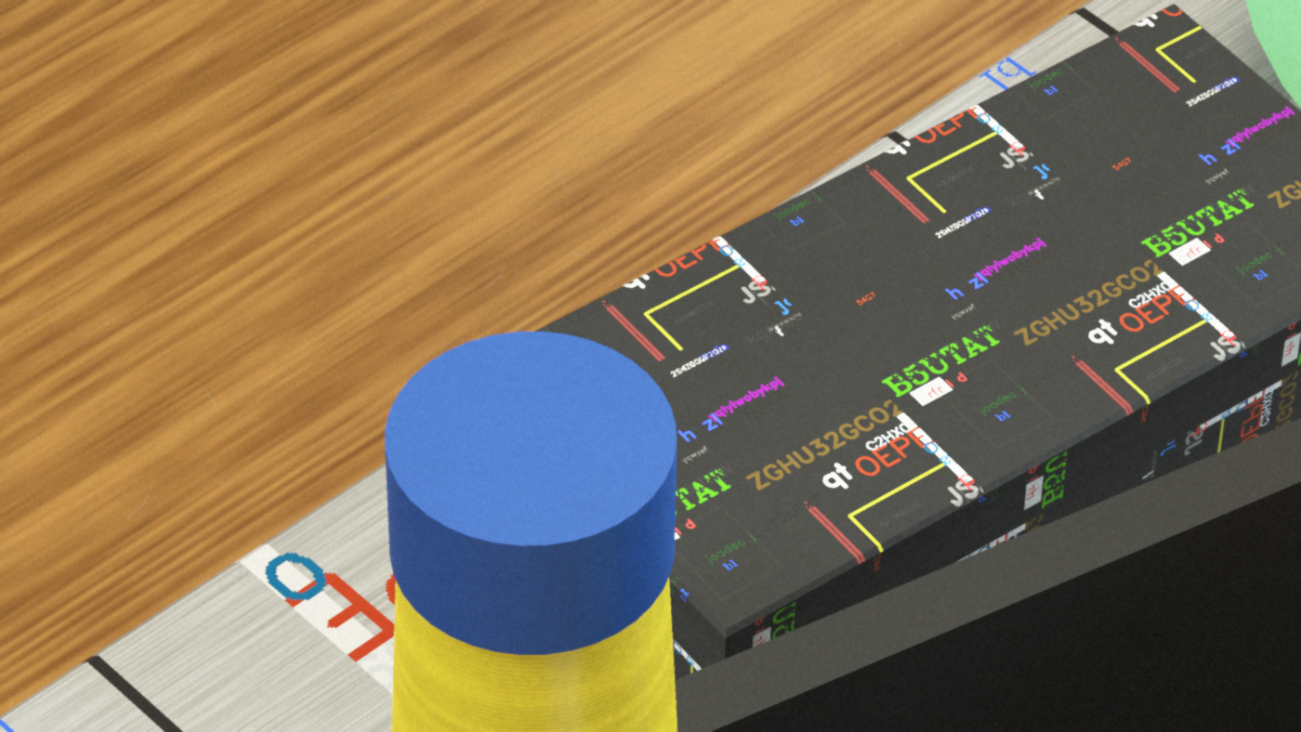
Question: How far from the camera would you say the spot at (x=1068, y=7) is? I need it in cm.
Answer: I'd say 205.6 cm.

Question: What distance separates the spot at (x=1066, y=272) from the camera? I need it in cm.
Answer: The spot at (x=1066, y=272) sits about 79.7 cm away.

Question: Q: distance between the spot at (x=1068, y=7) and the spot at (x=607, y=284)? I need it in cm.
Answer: I'd say 24.7 cm.

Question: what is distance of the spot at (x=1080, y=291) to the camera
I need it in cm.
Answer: Estimated at 79.4 cm.

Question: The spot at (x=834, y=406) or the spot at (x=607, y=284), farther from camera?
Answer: I think the spot at (x=607, y=284).

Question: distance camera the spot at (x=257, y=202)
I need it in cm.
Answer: Estimated at 197.4 cm.

